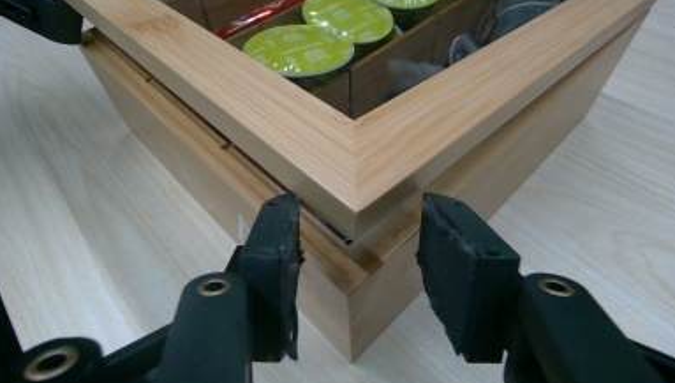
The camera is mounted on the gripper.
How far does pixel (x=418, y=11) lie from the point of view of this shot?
23.3 centimeters.
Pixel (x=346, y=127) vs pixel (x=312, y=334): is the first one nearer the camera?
Yes.
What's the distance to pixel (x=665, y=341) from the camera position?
17.1 centimeters.
